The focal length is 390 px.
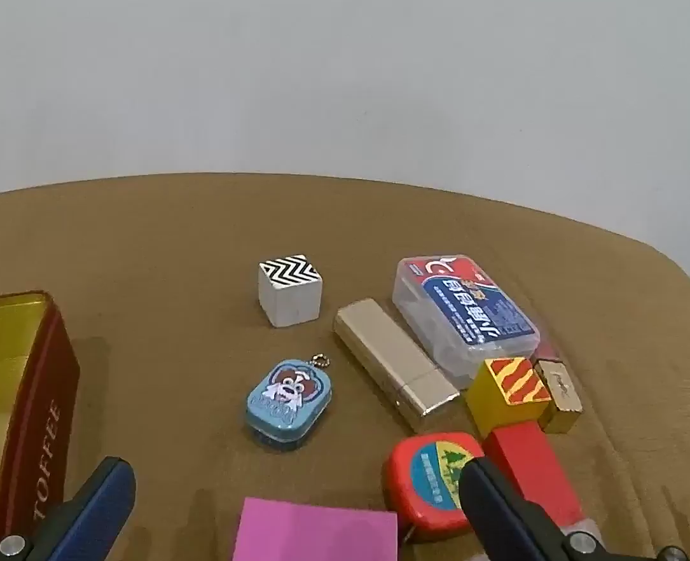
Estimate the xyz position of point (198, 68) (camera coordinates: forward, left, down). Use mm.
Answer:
(391, 159, -258)

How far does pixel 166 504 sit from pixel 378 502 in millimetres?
91

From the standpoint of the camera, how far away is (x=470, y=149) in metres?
0.464

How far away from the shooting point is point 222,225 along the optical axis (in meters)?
0.332

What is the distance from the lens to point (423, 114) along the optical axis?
43.9cm

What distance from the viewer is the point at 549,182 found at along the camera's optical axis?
48.5 cm

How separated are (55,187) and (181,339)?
1.264 ft

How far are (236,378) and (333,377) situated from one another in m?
0.052

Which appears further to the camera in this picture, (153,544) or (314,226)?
(314,226)

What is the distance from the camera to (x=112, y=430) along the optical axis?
15.3 cm

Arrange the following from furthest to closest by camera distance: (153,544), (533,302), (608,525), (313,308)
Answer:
1. (533,302)
2. (313,308)
3. (608,525)
4. (153,544)

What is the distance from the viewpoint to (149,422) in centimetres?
16.2

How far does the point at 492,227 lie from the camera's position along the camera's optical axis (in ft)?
1.343

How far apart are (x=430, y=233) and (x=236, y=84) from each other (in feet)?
0.908

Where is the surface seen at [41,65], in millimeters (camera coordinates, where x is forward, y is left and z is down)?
(344, 375, -314)

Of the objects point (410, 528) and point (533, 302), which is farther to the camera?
point (533, 302)

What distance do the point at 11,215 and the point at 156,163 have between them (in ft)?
0.658

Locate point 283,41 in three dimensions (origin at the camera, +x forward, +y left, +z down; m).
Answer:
(0.384, 0.058, -0.277)

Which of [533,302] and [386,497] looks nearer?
[386,497]

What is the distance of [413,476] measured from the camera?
14.3cm

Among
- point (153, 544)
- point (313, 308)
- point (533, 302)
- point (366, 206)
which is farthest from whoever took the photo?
point (366, 206)

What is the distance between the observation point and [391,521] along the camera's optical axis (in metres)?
0.128
